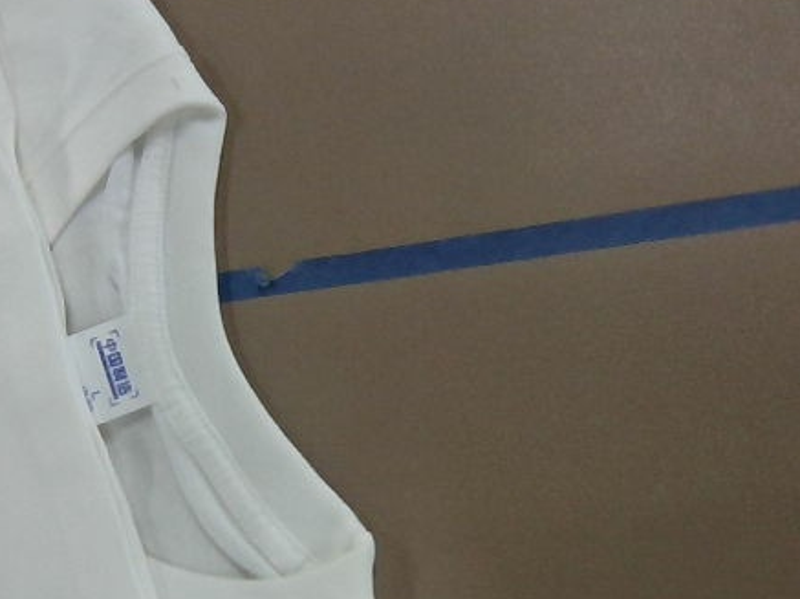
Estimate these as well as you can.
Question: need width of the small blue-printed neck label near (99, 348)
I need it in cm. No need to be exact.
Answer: 2 cm

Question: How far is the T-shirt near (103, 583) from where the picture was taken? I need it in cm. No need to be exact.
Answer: 26 cm

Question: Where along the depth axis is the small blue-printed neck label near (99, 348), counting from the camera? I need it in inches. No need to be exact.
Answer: 11 in

